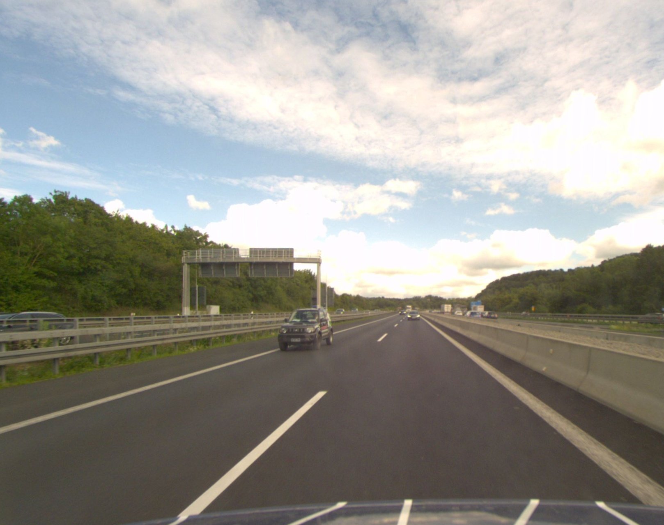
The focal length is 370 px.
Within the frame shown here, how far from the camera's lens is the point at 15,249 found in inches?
1378

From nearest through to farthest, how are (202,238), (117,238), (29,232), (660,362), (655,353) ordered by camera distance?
(660,362) < (655,353) < (29,232) < (117,238) < (202,238)

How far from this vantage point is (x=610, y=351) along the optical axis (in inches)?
291

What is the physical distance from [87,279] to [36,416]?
126 feet

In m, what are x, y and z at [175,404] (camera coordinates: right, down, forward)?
(-2.81, 2.69, 7.44)

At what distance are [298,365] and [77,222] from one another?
3928 centimetres

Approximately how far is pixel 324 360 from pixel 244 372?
2.71m

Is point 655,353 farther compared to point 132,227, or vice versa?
point 132,227

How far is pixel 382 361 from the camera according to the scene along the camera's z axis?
11576 mm

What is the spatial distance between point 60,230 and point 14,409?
33853mm

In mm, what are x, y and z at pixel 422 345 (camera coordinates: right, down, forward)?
(4164, 3749, 16147)

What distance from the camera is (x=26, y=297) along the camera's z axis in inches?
1371

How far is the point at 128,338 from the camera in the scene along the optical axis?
1459 centimetres

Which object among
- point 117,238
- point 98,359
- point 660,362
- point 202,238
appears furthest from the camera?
point 202,238

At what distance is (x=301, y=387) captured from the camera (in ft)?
27.3

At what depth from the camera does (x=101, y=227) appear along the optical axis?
139ft

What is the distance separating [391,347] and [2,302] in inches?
1232

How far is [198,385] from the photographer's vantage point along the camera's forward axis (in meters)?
9.34

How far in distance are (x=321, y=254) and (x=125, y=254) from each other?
19868 mm

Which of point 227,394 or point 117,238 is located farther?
point 117,238

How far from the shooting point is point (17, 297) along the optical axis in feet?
112

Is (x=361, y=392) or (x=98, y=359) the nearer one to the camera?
(x=361, y=392)

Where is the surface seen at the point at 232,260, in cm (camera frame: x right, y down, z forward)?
(-1114, 6, 4854)
